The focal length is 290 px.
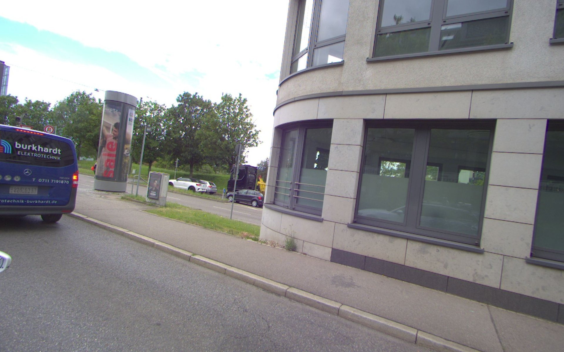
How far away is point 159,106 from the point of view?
4048 cm

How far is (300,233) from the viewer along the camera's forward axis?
6.18m

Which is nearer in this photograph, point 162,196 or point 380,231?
point 380,231

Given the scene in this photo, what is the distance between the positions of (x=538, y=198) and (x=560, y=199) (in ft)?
1.22

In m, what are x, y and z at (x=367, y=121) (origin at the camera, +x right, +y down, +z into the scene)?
(1.66, -1.19, 5.68)

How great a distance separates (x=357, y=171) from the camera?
18.4ft

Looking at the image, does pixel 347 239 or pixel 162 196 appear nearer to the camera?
pixel 347 239

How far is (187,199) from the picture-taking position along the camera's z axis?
23701mm

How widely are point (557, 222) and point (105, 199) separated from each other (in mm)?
12653

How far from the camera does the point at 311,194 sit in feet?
21.3

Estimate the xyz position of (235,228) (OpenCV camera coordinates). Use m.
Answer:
(-1.61, 1.46, 9.83)

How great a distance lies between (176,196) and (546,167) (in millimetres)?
23928

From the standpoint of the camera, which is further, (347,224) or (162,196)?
(162,196)

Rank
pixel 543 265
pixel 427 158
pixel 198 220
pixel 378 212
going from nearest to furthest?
pixel 543 265 < pixel 427 158 < pixel 378 212 < pixel 198 220

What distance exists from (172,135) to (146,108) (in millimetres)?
4888

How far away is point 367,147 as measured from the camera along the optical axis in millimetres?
5749

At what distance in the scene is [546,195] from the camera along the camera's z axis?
4.34 meters

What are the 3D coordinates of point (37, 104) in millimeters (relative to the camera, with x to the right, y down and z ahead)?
(-40793, -12604, 48035)

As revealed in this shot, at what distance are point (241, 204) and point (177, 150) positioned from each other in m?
20.3

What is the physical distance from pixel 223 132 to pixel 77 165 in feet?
86.2

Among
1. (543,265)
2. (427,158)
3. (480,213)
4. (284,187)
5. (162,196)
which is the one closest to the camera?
(543,265)

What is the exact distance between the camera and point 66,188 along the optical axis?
5.89 metres

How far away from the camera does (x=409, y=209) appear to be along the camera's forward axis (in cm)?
527
